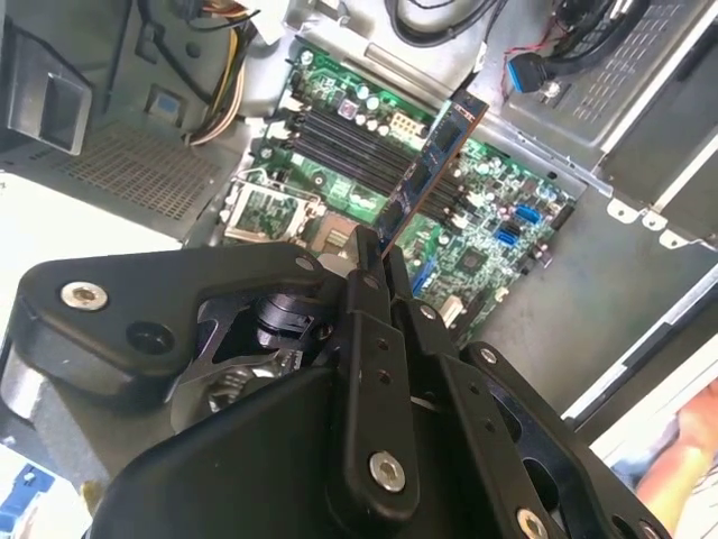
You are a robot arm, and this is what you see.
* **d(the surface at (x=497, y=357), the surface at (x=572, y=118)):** 17.9 cm.
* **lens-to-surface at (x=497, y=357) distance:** 11.7 cm.
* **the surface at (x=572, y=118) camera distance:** 23.8 cm.
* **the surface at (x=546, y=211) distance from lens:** 35.6 cm.
